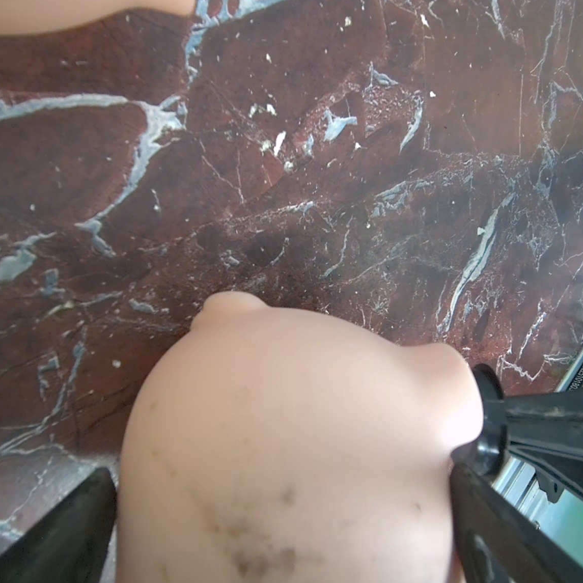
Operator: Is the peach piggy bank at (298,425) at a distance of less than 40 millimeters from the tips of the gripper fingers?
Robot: yes
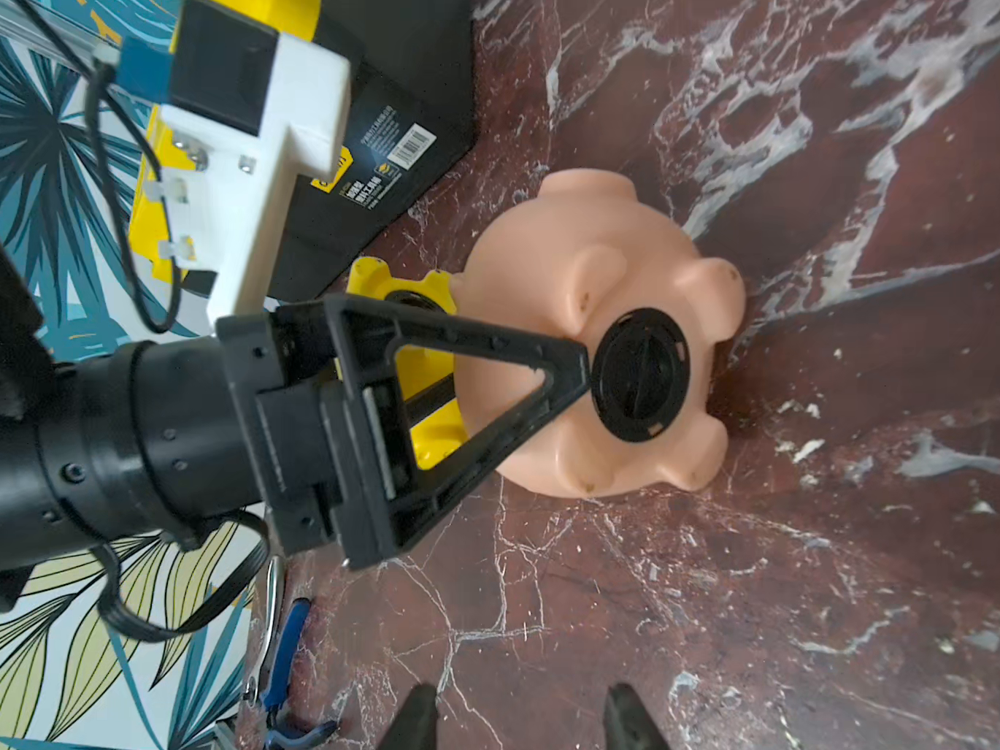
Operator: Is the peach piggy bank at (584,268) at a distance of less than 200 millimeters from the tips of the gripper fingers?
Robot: yes
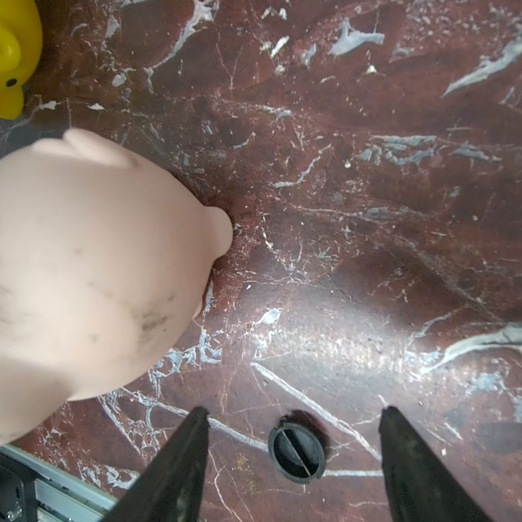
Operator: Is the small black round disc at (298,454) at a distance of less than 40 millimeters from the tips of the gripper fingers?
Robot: no
